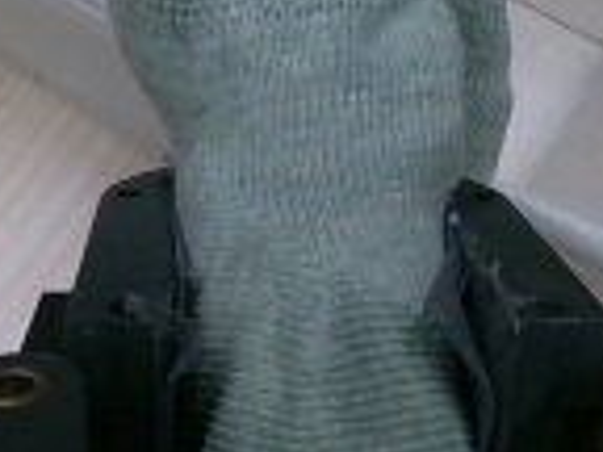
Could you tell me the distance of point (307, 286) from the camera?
0.298 ft

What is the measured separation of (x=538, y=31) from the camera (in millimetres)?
289

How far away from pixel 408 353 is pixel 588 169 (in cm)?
20.3

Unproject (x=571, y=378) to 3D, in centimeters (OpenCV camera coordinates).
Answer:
(2.3, 1.3, 8.0)

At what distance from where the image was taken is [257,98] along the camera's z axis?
0.096 m

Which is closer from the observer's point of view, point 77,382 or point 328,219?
point 77,382

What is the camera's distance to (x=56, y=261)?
0.922 feet

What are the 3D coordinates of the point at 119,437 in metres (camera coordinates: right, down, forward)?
(-0.016, 0.018, 0.079)

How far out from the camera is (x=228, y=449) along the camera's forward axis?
0.084 m

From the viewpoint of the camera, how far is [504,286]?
0.278 feet

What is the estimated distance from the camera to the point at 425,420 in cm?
8.5

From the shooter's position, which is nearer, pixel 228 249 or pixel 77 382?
pixel 77 382

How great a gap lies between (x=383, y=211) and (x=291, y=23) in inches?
0.86

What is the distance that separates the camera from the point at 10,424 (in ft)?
0.214

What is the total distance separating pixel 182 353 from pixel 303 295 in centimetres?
1.3

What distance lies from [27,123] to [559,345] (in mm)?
250

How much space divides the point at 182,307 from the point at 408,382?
0.075 feet

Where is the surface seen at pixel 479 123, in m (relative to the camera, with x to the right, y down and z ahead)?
(0.023, -0.013, 0.120)

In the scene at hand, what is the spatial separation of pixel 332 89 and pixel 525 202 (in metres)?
0.083

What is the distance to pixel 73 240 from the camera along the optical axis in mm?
283
